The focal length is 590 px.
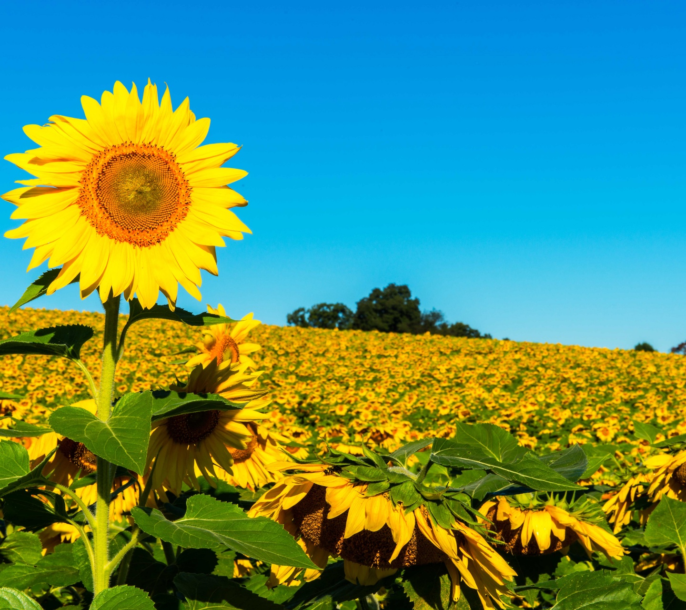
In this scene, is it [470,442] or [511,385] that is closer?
[470,442]

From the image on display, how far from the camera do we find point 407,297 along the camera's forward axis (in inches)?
2116

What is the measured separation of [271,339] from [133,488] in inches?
712

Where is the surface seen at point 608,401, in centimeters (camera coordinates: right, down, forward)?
(571, 208, 1274)

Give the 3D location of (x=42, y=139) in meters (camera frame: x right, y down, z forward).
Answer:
(-0.83, -0.46, 1.63)

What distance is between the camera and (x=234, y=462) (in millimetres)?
2598

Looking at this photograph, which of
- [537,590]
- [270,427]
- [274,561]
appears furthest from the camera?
[270,427]

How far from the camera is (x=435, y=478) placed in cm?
215

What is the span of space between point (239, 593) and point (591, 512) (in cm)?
109

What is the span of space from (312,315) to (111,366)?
5008 centimetres

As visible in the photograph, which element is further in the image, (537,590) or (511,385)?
(511,385)

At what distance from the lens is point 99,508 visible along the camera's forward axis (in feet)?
5.24

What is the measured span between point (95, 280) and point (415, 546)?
3.61 ft

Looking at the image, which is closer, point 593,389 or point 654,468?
point 654,468

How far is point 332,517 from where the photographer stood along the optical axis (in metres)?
1.32

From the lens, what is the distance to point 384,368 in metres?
15.5

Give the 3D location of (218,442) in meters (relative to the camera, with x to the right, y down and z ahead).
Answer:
(-0.45, 0.49, 2.13)

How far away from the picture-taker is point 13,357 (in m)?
14.6

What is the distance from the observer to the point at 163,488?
7.00ft

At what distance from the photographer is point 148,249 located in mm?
1735

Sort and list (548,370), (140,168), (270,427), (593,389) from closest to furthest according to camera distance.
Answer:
(140,168) < (270,427) < (593,389) < (548,370)

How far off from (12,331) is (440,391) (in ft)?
47.1

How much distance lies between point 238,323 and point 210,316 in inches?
47.2
